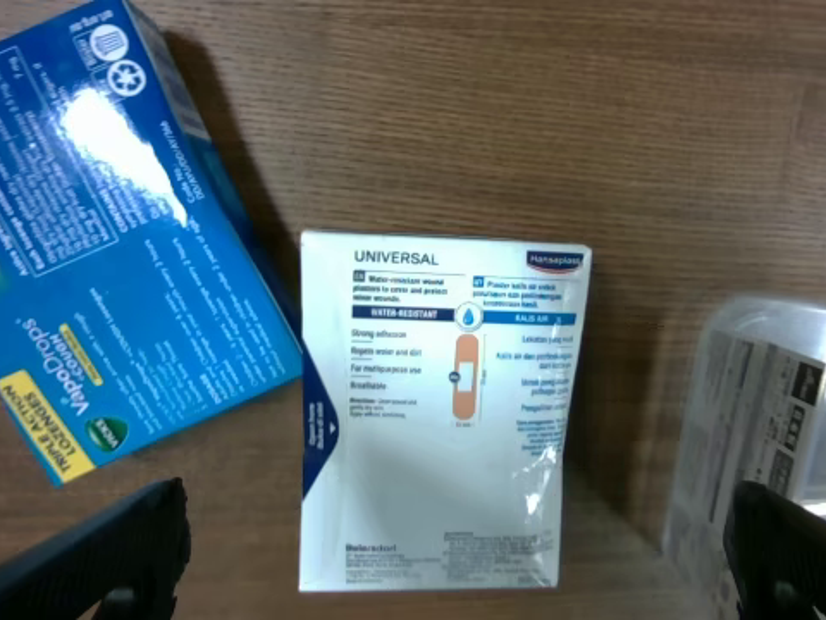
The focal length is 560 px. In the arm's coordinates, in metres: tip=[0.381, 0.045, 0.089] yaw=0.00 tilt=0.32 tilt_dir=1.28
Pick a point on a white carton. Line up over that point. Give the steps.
White carton: pixel (443, 317)
Where the gripper would land: (437, 400)
Error right in the picture ≈ 0.002 m
Error up in the picture ≈ 0.023 m
Picture right, in the arm's axes = (cos(yaw), sin(yaw)) = (cos(0.00), sin(0.00)) = (1.000, 0.000)
Picture up, in the arm's axes = (-sin(yaw), cos(yaw)) = (0.000, 1.000)
Move = error right * picture right + error up * picture up = 0.002 * (1.000, 0.000) + 0.023 * (0.000, 1.000) = (0.002, 0.023) m
Goal = tip + move = (0.381, 0.045) + (0.002, 0.023) = (0.383, 0.068) m
Length of the move = sqrt(0.002^2 + 0.023^2) = 0.023 m
Lined up to begin with (within 0.02 m)? 0.023 >= 0.02, so no
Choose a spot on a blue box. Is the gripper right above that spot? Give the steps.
Blue box: pixel (78, 252)
Where the gripper would land: (437, 400)
Error right in the picture ≈ -0.097 m
Error up in the picture ≈ 0.040 m
Picture right, in the arm's axes = (cos(yaw), sin(yaw)) = (cos(0.00), sin(0.00)) = (1.000, 0.000)
Picture up, in the arm's axes = (-sin(yaw), cos(yaw)) = (0.000, 1.000)
Move = error right * picture right + error up * picture up = -0.097 * (1.000, 0.000) + 0.040 * (0.000, 1.000) = (-0.097, 0.040) m
Goal = tip + move = (0.381, 0.045) + (-0.097, 0.040) = (0.284, 0.085) m
Length of the move = sqrt((-0.097)^2 + 0.040^2) = 0.105 m
Lined up (within 0.02 m)? 0.105 >= 0.02, so no
